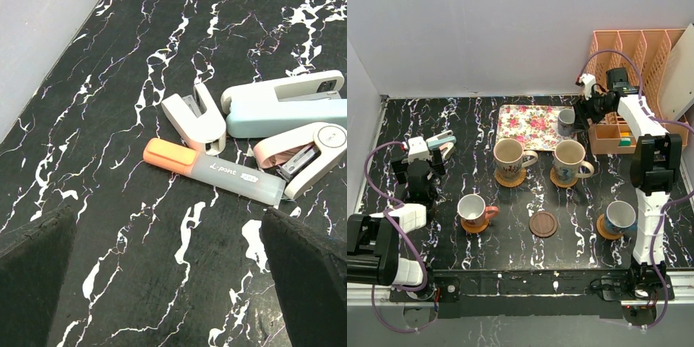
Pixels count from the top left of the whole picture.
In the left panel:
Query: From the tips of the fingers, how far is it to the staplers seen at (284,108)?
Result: around 15.5cm
